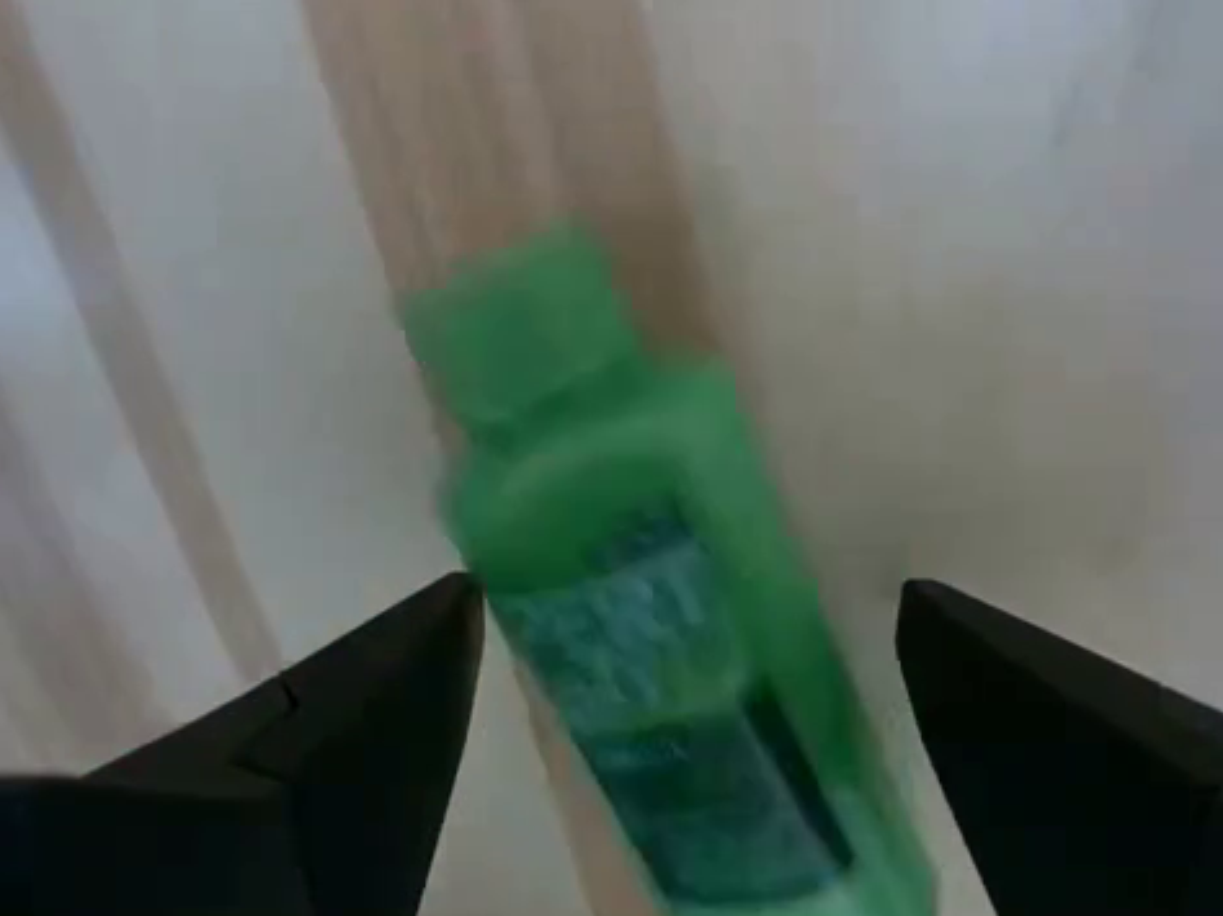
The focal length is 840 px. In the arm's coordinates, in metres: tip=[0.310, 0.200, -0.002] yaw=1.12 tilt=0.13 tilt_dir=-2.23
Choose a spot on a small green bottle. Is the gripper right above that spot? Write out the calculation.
Small green bottle: at (651, 646)
Going straight down, the gripper lands at: (691, 610)
Offset right in the picture ≈ -0.004 m
Offset up in the picture ≈ 0.002 m
Picture right, in the arm's axes = (cos(yaw), sin(yaw)) = (cos(1.12), sin(1.12)) = (0.436, 0.900)
Picture up, in the arm's axes = (-sin(yaw), cos(yaw)) = (-0.900, 0.436)
Move = offset right × picture right + offset up × picture up = -0.004 × (0.436, 0.900) + 0.002 × (-0.900, 0.436) = (-0.004, -0.003) m
Goal = tip + move = (0.310, 0.200) + (-0.004, -0.003) = (0.306, 0.197) m
Distance to move = √((-0.004)² + (-0.003)²) = 0.005 m
Lined up (within 0.02 m)? 0.005 < 0.02, so yes
